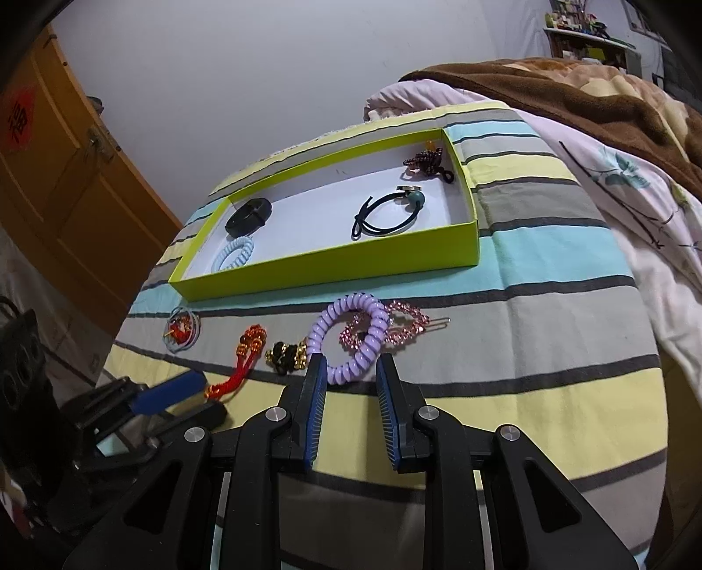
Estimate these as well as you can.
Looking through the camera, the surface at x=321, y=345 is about 16.0 centimetres away.
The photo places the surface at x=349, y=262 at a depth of 16.6 centimetres.
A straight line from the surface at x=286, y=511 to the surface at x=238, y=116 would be 140.0 centimetres long.
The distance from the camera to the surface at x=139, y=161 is 95.4 centimetres.
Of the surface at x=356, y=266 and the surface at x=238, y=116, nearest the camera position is the surface at x=356, y=266.
